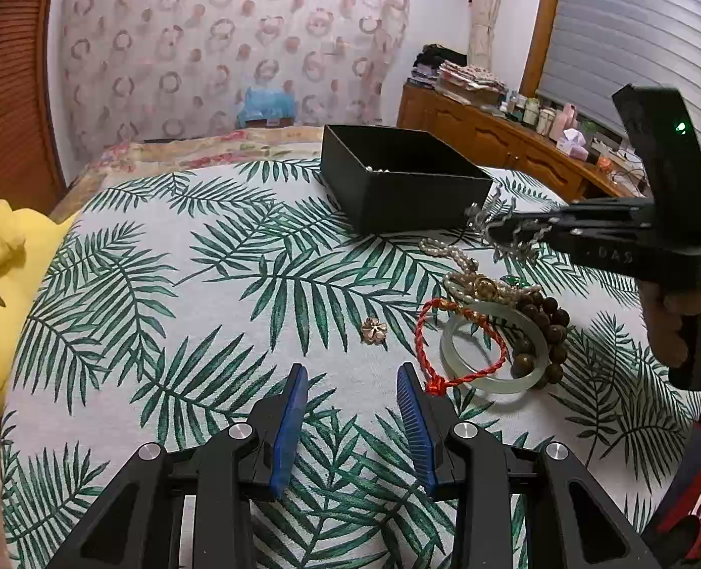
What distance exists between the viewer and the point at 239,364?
156 millimetres

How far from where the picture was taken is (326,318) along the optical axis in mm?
187

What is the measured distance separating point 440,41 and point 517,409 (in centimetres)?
249.6

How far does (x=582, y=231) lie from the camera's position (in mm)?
133

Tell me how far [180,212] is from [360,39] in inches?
81.70

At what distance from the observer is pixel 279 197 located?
0.928ft

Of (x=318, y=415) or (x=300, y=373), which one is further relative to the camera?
(x=318, y=415)

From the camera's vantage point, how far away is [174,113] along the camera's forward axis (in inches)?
60.06

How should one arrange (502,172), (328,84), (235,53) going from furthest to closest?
(328,84)
(235,53)
(502,172)

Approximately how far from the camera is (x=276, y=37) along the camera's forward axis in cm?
145.8

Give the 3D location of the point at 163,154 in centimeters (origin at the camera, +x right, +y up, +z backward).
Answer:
(-76.5, 53.9, -103.1)

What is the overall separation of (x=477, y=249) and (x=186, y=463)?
270 millimetres

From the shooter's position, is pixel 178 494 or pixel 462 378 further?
pixel 462 378

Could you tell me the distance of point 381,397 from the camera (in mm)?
155

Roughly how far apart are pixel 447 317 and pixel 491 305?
3.3 cm

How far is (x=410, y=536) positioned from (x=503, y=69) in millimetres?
2344

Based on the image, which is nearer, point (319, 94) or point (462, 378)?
point (462, 378)

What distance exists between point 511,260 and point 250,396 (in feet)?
0.814

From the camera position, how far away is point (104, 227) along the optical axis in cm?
22.3

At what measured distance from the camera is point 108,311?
162mm

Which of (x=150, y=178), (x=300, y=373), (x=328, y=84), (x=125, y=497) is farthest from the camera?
(x=328, y=84)

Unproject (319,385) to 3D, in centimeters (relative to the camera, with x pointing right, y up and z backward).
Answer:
(-1.6, -5.2, -15.5)

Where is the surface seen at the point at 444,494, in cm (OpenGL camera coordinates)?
(2.4, -5.3, -6.4)
